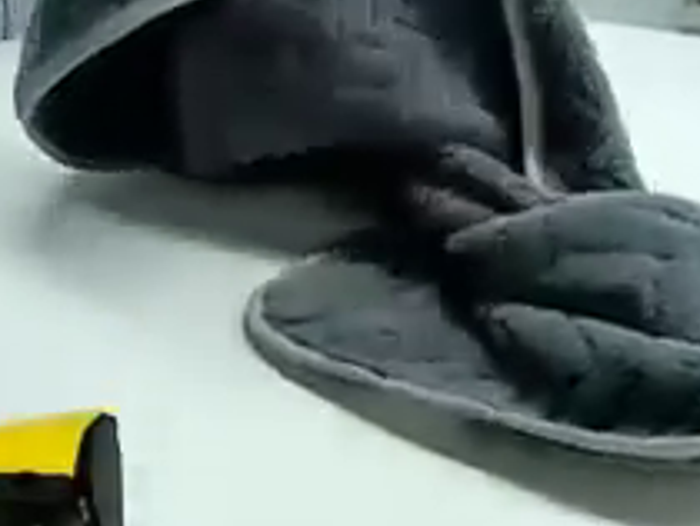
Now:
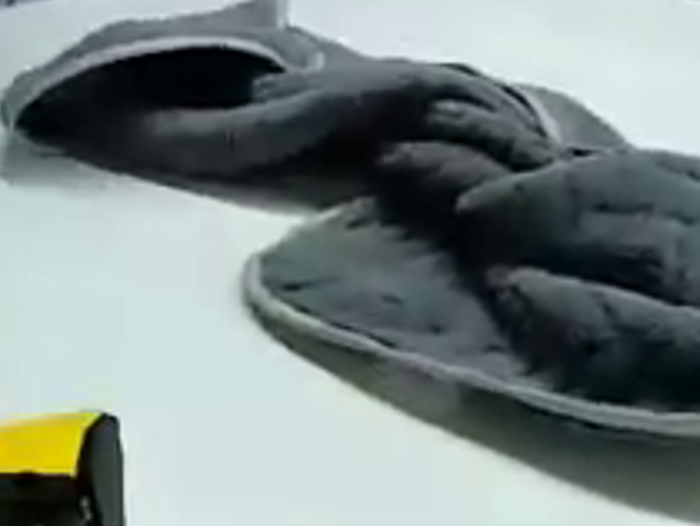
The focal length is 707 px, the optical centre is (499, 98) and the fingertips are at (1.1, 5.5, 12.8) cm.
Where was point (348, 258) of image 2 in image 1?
[344, 293]
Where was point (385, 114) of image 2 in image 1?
[377, 158]
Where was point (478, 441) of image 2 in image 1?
[469, 464]
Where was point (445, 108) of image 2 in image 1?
[433, 152]
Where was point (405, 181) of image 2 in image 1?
[398, 221]
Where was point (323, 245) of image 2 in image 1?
[320, 282]
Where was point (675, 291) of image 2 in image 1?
[653, 323]
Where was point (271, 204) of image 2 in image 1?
[270, 241]
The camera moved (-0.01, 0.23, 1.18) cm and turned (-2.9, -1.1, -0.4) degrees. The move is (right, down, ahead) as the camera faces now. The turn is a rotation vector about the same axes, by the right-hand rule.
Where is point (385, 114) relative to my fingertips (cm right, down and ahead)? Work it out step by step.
Match in image 1: (377, 158)
Lens distortion: small
Without the rotation = (377, 158) rotated by (2.9, 1.1, 0.4) degrees = (391, 121)
Parallax in y = 121 − 114 = 7 px, too small to triangulate
Depth ≈ 27.9 cm
Right of the camera = (x − centre x) × depth / focal length = (385 − 499) × 27.9 / 707 = -4.5 cm
Down from the camera = (y − centre y) × depth / focal length = (114 − 98) × 27.9 / 707 = 0.6 cm
From the fingertips = (right, down, depth) − fingertips = (-4.5, 0.6, 27.9) − (1.1, 5.5, 12.8) = (-5.6, -4.9, 15.1) cm
Between the fingers? no
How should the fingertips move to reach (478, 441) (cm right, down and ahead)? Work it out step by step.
Match in image 1: (469, 464)
Lens distortion: too large to triangulate
Depth ≈ 16.8 cm
Right of the camera ≈ -0.5 cm
Down from the camera ≈ 8.9 cm
From the fingertips = (right, down, depth) − fingertips = (-0.5, 8.9, 16.8) − (1.1, 5.5, 12.8) = (-1.6, 3.4, 4.0) cm
Between the fingers? no
